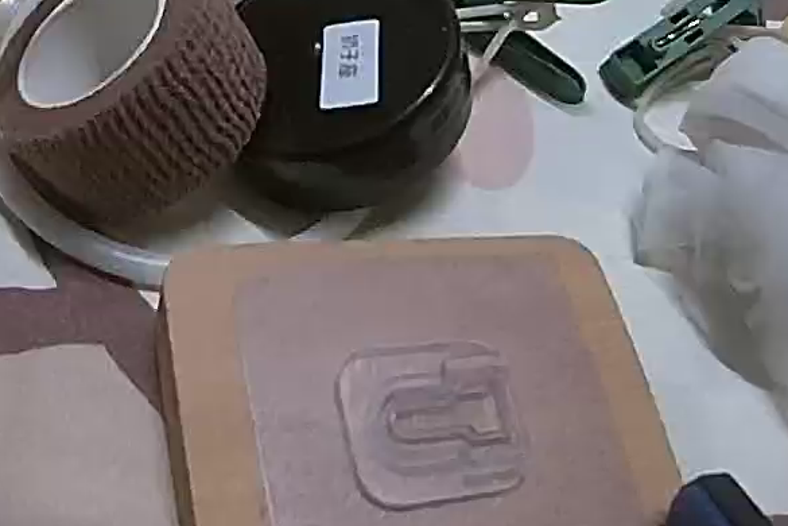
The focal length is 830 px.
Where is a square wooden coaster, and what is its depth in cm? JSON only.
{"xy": [422, 453], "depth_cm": 10.7}
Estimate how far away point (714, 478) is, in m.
0.099
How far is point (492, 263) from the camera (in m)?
0.129
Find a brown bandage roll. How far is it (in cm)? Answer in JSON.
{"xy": [129, 88], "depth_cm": 11.4}
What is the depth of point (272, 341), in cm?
11.3
